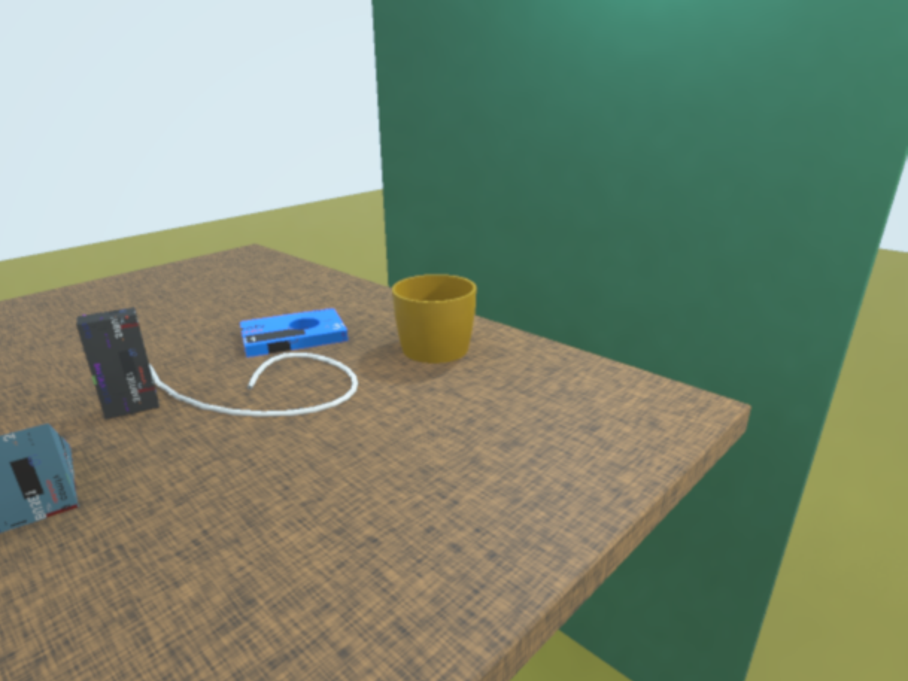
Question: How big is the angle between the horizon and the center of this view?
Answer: roughly 24 degrees

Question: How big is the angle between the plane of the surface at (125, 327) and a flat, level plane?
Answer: roughly 90 degrees

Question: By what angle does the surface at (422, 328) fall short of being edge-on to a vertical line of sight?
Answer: roughly 5 degrees

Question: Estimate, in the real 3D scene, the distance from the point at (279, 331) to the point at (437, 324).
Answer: roughly 19.5 cm

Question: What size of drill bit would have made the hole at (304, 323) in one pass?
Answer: roughly 3.6 cm

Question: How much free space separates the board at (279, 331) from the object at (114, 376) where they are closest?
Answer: roughly 10.5 cm

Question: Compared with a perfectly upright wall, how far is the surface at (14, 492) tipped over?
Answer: roughly 0 degrees

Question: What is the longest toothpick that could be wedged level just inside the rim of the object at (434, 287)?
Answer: roughly 8.3 cm

